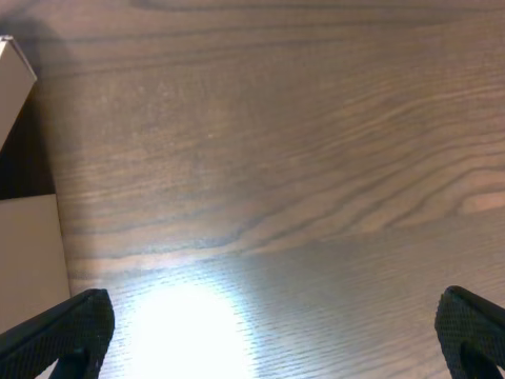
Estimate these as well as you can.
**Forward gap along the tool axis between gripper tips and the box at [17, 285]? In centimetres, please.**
approximately 13.3 cm

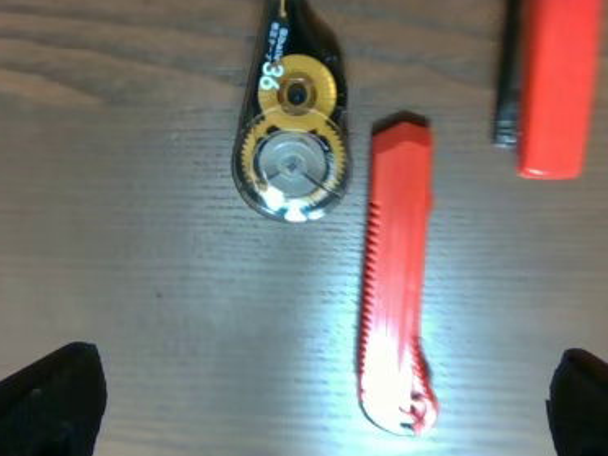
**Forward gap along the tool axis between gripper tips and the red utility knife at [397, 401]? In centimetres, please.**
approximately 10.5 cm

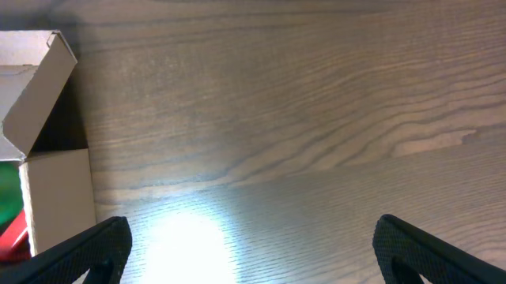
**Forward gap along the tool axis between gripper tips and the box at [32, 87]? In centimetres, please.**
approximately 15.5 cm

